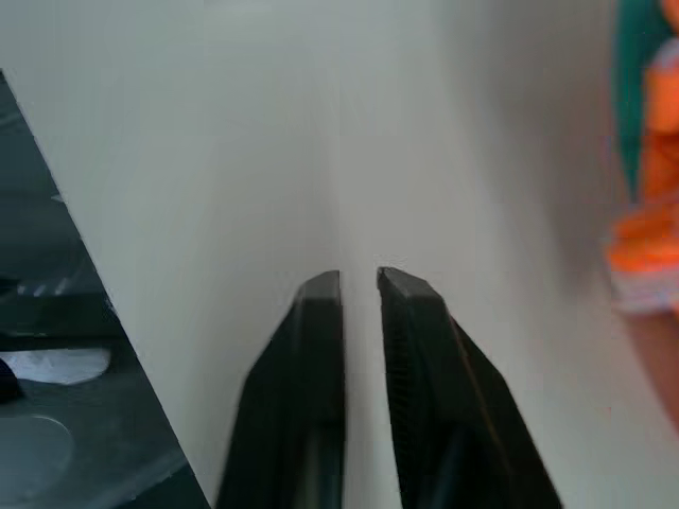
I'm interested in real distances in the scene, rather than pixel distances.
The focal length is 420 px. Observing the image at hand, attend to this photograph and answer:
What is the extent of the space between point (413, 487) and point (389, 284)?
0.035 metres

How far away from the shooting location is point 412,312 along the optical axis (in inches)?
2.76

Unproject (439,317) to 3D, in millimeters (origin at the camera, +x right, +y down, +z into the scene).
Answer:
(18, 11, 71)

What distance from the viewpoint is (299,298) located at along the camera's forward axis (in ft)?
0.250

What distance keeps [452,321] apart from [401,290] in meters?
0.011

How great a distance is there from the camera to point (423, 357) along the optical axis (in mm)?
64

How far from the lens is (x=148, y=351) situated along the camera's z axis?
0.519 feet

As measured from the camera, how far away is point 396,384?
0.244 ft

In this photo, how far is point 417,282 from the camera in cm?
8.3

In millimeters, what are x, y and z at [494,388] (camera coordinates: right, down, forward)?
(25, 21, 63)

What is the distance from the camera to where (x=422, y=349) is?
6.5cm

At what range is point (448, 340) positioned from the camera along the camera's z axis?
0.068m

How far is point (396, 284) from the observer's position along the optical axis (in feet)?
0.263

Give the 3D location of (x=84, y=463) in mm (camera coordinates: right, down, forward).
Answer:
(-161, 136, 267)
